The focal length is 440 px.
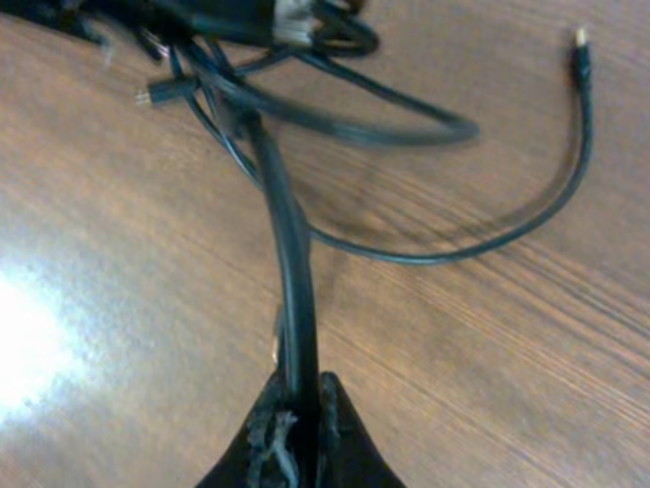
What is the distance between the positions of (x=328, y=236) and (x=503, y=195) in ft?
0.353

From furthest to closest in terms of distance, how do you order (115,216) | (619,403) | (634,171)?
(115,216) > (634,171) > (619,403)

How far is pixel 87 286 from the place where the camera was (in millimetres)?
281

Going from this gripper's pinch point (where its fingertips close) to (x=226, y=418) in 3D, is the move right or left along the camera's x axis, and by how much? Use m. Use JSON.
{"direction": "left", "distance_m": 0.052}

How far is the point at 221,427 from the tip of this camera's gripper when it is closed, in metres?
0.178

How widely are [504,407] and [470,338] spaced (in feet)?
0.127

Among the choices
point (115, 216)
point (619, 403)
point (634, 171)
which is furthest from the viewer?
point (115, 216)

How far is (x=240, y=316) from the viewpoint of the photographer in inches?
10.45

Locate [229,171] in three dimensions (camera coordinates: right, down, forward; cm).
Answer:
(-6.5, -4.9, 29.3)

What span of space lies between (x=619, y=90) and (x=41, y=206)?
0.392m

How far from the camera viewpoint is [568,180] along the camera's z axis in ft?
0.878

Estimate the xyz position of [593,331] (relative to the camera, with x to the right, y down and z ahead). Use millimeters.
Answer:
(145, 47, 243)

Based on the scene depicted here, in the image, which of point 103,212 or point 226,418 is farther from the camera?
point 103,212

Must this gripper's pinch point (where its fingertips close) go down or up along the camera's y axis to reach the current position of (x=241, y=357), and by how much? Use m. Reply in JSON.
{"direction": "down", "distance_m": 0.033}

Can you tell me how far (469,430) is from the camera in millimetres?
236

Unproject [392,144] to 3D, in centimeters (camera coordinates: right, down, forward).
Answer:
(4.2, -6.3, 28.1)

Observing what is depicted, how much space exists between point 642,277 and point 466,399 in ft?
0.387

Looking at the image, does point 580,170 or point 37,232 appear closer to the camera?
point 580,170

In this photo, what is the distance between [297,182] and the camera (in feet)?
0.937

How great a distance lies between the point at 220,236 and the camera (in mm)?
281

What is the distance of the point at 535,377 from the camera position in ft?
0.788

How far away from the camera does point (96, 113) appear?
1.046 feet

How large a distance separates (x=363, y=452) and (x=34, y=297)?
299 mm

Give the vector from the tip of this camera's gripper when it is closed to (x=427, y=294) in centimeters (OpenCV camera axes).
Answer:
(6.4, -0.5, 16.3)

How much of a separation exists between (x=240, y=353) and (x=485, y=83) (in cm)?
23.2

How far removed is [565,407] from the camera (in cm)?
23.5
